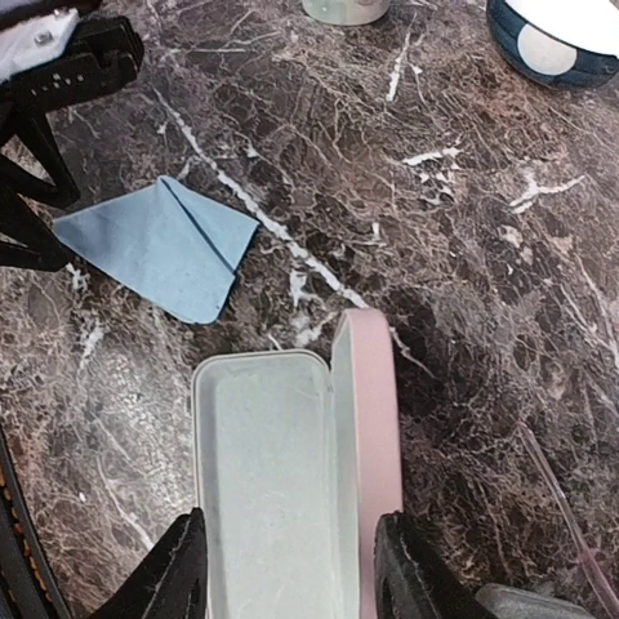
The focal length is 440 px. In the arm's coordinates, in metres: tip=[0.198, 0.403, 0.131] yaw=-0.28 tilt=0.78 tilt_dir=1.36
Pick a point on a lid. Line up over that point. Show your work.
Lid: pixel (595, 26)
Going straight down, the gripper lands at: (310, 494)
Offset right in the picture ≈ 0.211 m
Offset up in the picture ≈ 0.274 m
Picture right, in the arm's axes = (cos(yaw), sin(yaw)) = (cos(-0.28), sin(-0.28)) = (0.961, -0.276)
Picture up, in the arm's axes = (-sin(yaw), cos(yaw)) = (0.276, 0.961)
Move = offset right * picture right + offset up * picture up = 0.211 * (0.961, -0.276) + 0.274 * (0.276, 0.961) = (0.278, 0.205) m
Target = tip + move = (0.198, 0.403) + (0.278, 0.205) = (0.476, 0.608) m
Distance to move = sqrt(0.278^2 + 0.205^2) = 0.345 m
Lined up already (within 0.02 m)? 0.345 >= 0.02, so no
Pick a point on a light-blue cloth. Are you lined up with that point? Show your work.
Light-blue cloth: pixel (170, 244)
Going straight down, the gripper lands at: (310, 494)
Offset right in the picture ≈ -0.079 m
Offset up in the picture ≈ 0.138 m
Picture right, in the arm's axes = (cos(yaw), sin(yaw)) = (cos(-0.28), sin(-0.28)) = (0.961, -0.276)
Picture up, in the arm's axes = (-sin(yaw), cos(yaw)) = (0.276, 0.961)
Move = offset right * picture right + offset up * picture up = -0.079 * (0.961, -0.276) + 0.138 * (0.276, 0.961) = (-0.038, 0.154) m
Target = tip + move = (0.198, 0.403) + (-0.038, 0.154) = (0.160, 0.557) m
Distance to move = sqrt((-0.038)^2 + 0.154^2) = 0.159 m
Lined up (within 0.02 m)? 0.159 >= 0.02, so no
